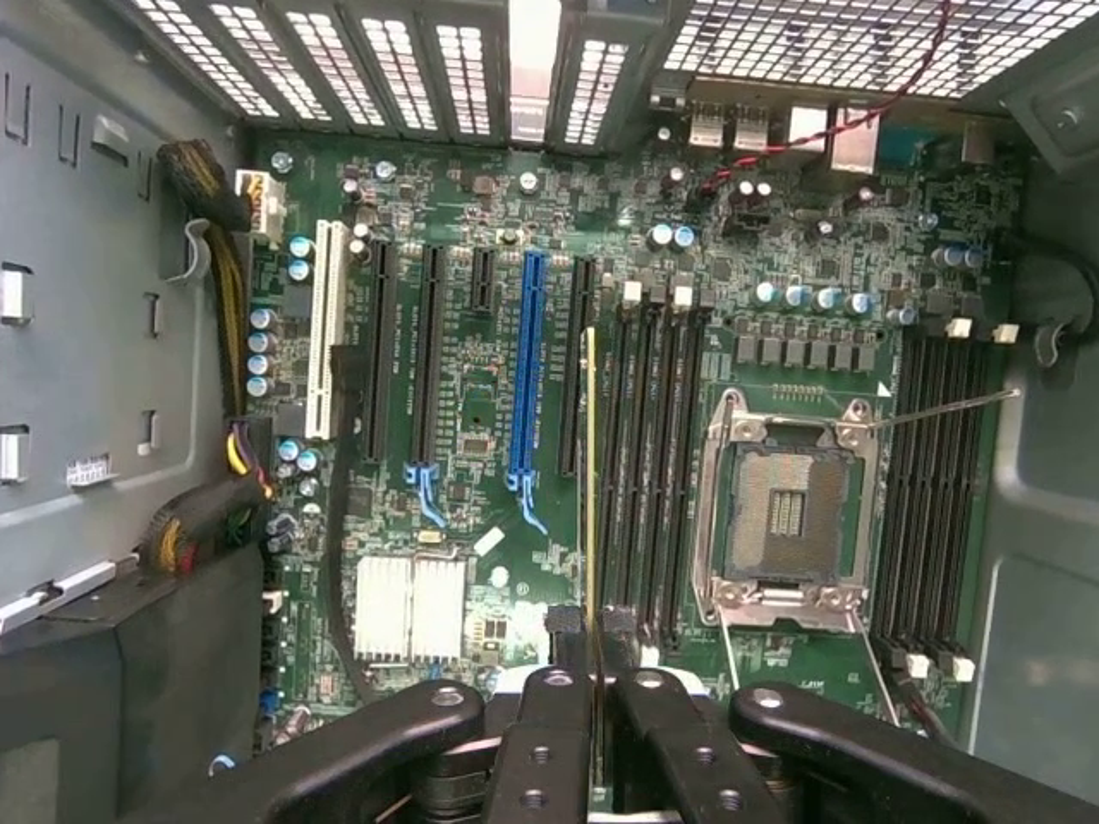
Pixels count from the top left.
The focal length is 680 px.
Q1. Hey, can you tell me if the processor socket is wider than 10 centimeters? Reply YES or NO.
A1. NO.

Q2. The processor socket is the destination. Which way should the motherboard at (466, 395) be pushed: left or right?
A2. Right.

